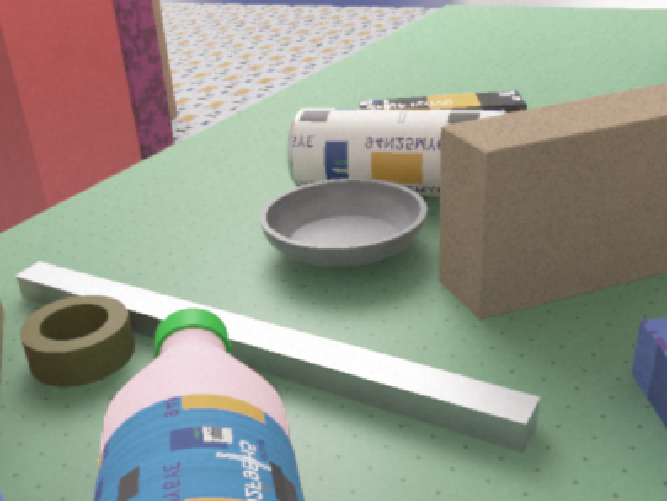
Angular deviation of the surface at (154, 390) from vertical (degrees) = 73
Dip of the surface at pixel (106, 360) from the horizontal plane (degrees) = 90
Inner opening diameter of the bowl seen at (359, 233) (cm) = 8.6
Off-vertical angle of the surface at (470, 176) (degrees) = 0
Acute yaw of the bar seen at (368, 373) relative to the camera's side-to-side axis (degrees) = 29
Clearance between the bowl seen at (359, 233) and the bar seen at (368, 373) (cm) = 5.8
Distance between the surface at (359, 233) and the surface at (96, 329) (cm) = 15.8
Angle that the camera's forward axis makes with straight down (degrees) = 63
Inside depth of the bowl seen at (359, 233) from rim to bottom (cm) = 1.8
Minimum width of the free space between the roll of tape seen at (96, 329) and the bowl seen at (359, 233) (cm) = 8.8
